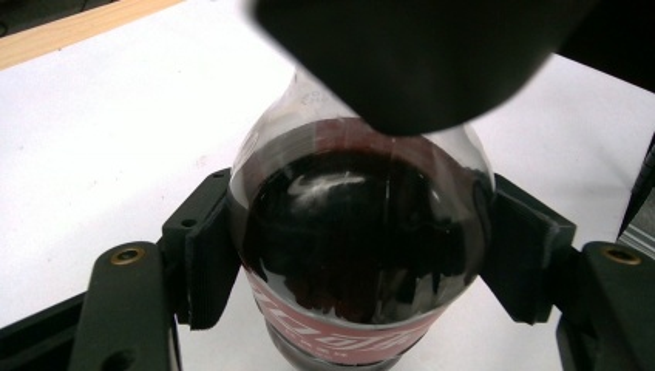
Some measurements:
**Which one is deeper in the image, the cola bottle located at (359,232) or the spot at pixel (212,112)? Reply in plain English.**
I think the spot at pixel (212,112).

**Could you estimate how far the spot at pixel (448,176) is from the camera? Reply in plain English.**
It's roughly 2.9 inches from the lens.

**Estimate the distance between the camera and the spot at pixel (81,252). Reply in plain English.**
That's 8.3 inches.

